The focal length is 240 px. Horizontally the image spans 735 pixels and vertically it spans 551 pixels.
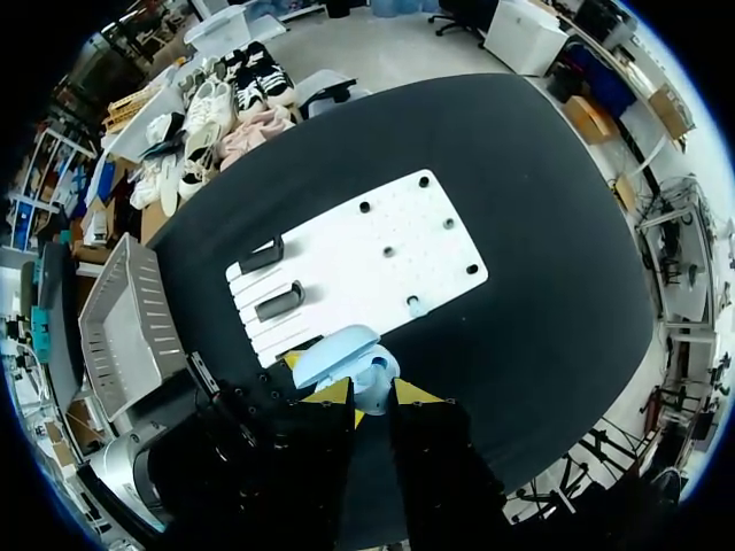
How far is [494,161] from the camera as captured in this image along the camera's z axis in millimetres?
285

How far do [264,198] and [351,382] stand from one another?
11.44 inches

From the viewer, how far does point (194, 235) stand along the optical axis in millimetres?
297

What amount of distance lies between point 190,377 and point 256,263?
0.23 metres

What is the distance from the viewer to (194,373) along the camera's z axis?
11.8 cm

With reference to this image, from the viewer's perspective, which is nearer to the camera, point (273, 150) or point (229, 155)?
point (273, 150)

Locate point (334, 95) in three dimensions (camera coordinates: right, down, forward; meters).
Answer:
(-0.178, -0.908, 0.867)

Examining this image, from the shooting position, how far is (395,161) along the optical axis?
28.9 centimetres

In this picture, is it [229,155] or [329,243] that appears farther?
[229,155]

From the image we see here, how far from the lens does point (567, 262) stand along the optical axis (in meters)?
0.27

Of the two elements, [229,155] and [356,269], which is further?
[229,155]

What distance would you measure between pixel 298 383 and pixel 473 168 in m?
0.33

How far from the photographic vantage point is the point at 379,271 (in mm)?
273

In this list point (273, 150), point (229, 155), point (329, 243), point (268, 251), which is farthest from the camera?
point (229, 155)

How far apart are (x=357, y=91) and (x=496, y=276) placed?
1126mm

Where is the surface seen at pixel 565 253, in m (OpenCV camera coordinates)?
(0.286, -0.052, 0.273)

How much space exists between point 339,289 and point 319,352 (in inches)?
6.59

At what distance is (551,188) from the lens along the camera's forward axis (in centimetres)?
27.9

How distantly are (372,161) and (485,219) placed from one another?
166mm

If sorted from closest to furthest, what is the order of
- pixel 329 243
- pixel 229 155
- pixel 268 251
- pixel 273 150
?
pixel 268 251
pixel 329 243
pixel 273 150
pixel 229 155

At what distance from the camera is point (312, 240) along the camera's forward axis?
278 mm

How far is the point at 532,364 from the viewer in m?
0.27

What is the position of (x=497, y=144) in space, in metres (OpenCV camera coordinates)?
(0.192, -0.221, 0.287)
